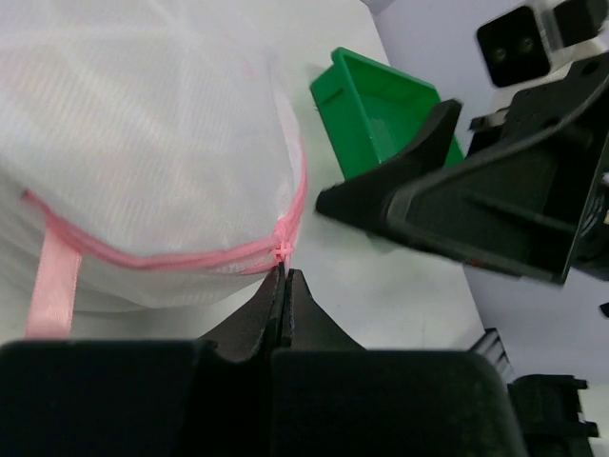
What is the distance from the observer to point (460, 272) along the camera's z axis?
0.676m

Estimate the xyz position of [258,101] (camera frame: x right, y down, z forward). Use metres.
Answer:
(-0.019, -0.056, 0.161)

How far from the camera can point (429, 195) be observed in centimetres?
13.9

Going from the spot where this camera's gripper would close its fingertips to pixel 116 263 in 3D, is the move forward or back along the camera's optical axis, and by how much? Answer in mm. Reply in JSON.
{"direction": "back", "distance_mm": 35}

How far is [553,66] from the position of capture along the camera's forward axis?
0.200m

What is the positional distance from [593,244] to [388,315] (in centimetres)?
27.9

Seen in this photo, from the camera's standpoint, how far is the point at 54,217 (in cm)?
10.9

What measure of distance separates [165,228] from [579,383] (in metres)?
0.481

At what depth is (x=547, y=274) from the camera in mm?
152

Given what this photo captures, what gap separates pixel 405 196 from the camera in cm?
13.6

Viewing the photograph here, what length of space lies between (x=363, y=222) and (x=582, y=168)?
0.102 meters

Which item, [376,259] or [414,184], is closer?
[414,184]

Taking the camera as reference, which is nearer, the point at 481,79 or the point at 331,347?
the point at 331,347

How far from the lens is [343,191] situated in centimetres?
20.5

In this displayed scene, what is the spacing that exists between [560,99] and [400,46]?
0.722 metres

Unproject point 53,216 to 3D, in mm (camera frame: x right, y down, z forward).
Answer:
(-73, -4, 109)

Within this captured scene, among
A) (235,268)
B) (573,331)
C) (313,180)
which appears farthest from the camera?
(573,331)

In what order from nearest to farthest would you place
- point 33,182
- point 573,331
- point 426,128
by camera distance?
point 33,182 < point 426,128 < point 573,331

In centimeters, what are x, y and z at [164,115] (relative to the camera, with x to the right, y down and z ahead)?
(-4.8, -4.0, 12.9)

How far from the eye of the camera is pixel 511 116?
0.653 ft

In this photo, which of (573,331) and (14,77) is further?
(573,331)

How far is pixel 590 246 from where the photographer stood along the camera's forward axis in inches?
7.77

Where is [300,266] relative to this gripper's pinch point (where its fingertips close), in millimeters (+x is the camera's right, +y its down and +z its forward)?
(3, 17, 217)

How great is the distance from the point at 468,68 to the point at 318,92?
1.310 feet

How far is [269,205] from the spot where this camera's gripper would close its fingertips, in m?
0.029

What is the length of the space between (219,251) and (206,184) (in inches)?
0.97

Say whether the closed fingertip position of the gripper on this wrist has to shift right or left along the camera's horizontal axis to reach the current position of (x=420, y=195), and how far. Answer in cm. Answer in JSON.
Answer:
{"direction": "right", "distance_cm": 4.9}
